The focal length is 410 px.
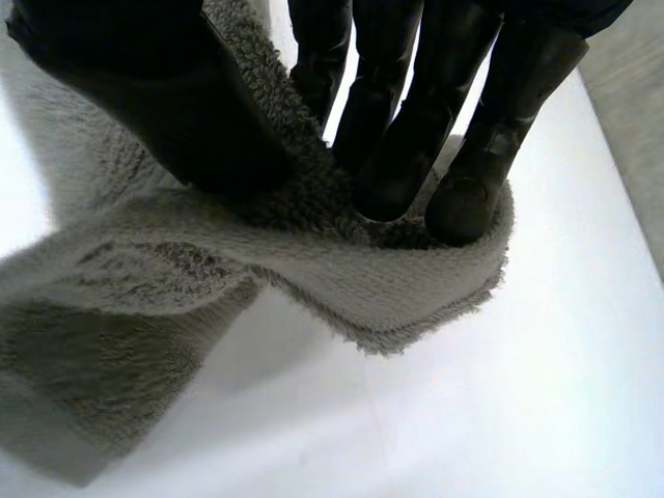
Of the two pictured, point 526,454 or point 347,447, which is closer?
point 347,447

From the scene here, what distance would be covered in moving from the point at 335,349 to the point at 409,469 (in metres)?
0.10

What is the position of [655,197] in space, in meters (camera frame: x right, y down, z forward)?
(0.463, -0.068, 0.573)

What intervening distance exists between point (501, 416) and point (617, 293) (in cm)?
29.8

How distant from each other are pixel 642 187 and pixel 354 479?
59.6 centimetres

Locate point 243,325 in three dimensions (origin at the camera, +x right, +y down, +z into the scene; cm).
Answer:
(-5.0, 4.7, 24.1)

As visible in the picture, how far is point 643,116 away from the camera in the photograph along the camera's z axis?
57.6cm

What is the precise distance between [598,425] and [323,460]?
31.9cm

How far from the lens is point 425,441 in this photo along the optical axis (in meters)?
0.29

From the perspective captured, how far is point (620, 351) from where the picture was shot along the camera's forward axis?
47.3cm

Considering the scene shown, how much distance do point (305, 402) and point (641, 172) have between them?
1.997 ft

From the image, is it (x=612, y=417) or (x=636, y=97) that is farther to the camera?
(x=636, y=97)

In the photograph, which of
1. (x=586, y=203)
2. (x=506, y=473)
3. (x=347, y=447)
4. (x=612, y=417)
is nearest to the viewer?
(x=347, y=447)

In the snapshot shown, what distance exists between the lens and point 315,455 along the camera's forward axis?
244 mm

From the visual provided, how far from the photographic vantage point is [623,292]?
1.720 ft

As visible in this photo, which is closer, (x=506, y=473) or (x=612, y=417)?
(x=506, y=473)

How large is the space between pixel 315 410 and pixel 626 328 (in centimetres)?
44.8

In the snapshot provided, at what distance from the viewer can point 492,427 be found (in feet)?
1.08

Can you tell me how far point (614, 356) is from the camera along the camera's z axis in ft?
1.51

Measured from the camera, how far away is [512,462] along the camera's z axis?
330 mm

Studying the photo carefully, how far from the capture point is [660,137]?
56.2 centimetres

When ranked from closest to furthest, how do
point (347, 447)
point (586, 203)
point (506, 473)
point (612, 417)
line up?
point (347, 447) < point (506, 473) < point (612, 417) < point (586, 203)

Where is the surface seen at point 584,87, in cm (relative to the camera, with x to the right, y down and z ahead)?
(40.0, -24.6, 63.1)
